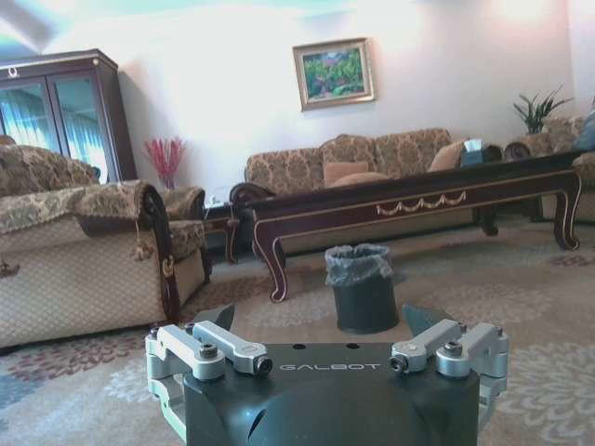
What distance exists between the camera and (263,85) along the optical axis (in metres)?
3.830

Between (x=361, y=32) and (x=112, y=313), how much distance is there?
362.7 centimetres

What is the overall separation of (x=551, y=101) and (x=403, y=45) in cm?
159.1

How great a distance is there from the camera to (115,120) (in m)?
3.510

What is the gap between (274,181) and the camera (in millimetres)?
3570

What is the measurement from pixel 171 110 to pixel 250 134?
2.796 ft

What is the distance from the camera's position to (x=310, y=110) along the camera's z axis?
387.4 centimetres

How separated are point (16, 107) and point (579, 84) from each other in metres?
5.711

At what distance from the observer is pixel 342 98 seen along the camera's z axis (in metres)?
3.880

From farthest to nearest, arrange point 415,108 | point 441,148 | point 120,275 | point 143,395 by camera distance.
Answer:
1. point 415,108
2. point 441,148
3. point 120,275
4. point 143,395

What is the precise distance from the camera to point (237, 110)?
383.5 centimetres

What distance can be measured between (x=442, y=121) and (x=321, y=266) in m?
2.468

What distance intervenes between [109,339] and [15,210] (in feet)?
2.151

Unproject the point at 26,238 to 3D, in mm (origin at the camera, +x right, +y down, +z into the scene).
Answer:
(-1084, 38, 1444)

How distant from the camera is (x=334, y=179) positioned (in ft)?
11.394

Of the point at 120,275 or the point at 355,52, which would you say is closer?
the point at 120,275

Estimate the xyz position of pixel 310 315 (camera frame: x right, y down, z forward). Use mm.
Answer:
(50, 367, 1548)

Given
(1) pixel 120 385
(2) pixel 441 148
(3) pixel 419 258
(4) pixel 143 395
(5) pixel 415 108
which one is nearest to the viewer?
(4) pixel 143 395

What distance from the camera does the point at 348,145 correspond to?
3664 mm

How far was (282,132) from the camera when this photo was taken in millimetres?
3880

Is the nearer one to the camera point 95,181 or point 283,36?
point 95,181

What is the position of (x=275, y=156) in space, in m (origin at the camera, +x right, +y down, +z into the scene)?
(-0.231, -0.710, 3.612)

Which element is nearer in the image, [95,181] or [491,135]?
[95,181]
